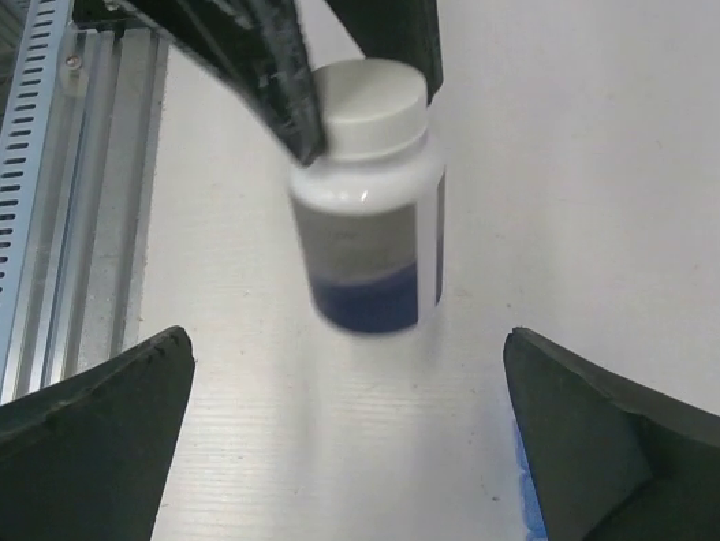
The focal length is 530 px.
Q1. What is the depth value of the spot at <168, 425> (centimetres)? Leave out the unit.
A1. 12.8

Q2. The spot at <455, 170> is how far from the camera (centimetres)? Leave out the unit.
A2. 34.0

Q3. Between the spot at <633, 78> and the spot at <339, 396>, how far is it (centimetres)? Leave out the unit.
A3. 27.6

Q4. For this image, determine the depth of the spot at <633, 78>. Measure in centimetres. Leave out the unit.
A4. 34.5

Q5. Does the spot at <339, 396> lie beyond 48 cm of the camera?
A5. No

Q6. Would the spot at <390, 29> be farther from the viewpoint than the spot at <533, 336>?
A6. Yes

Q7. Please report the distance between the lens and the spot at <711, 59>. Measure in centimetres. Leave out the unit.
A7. 34.4

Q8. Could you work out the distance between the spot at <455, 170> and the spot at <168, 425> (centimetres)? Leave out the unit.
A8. 25.8

